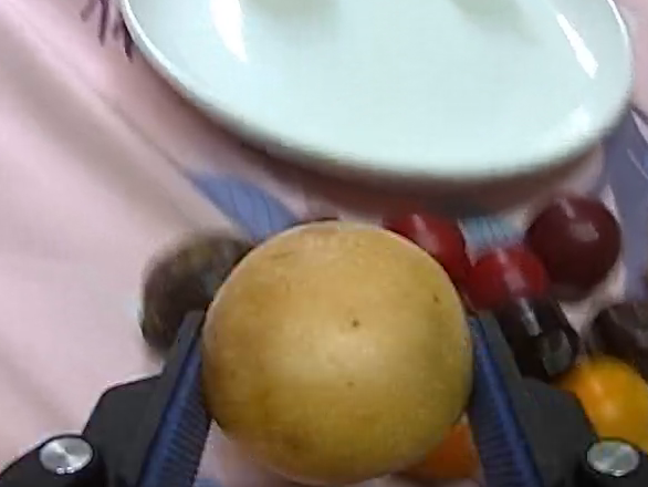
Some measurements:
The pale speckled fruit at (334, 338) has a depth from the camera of 0.103 m.
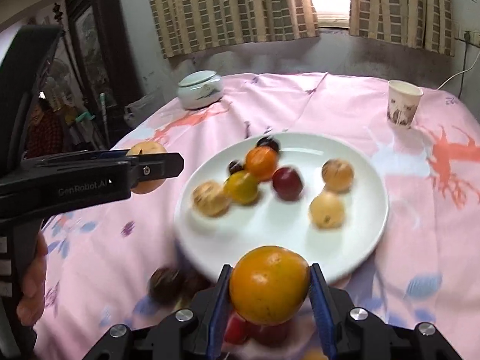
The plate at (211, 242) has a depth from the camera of 0.265 m.
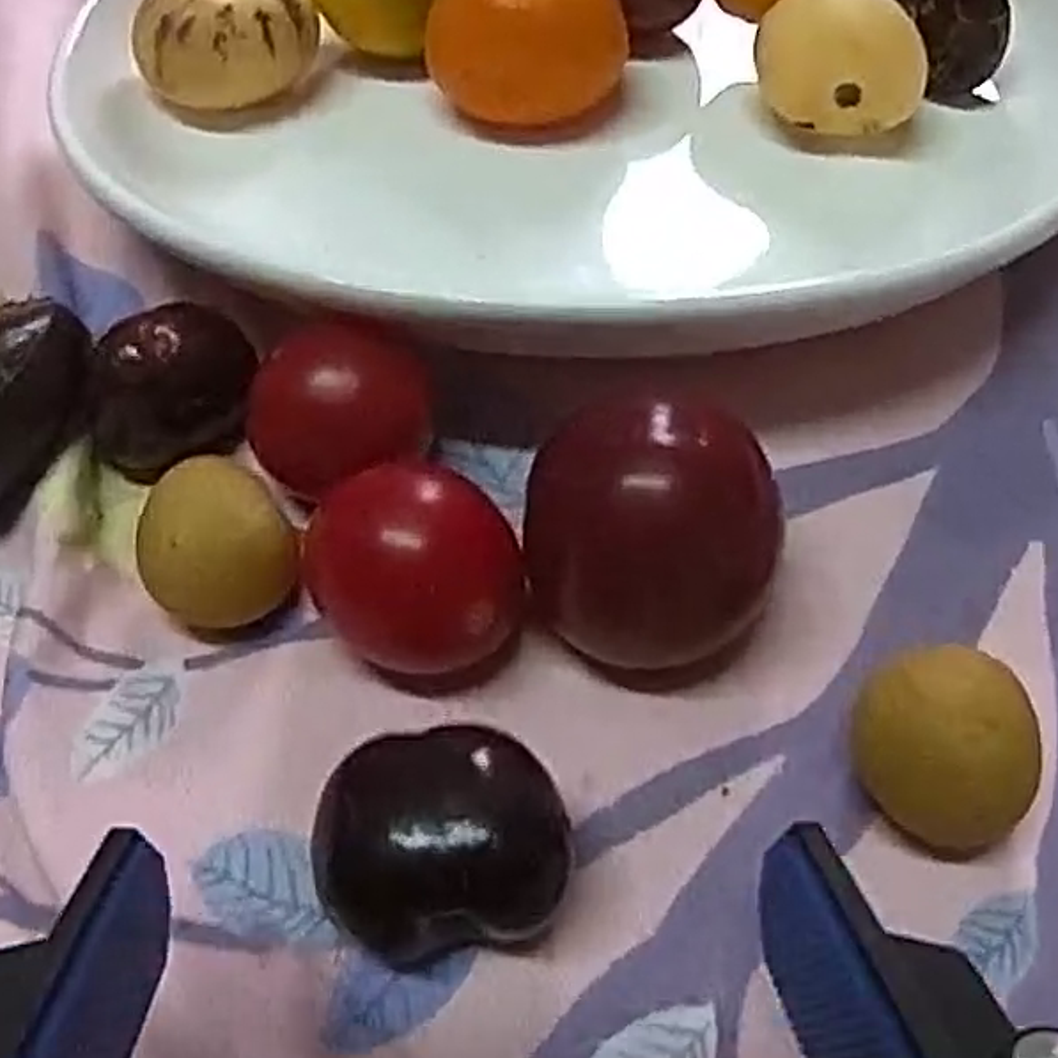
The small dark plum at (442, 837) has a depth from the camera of 0.130 m.
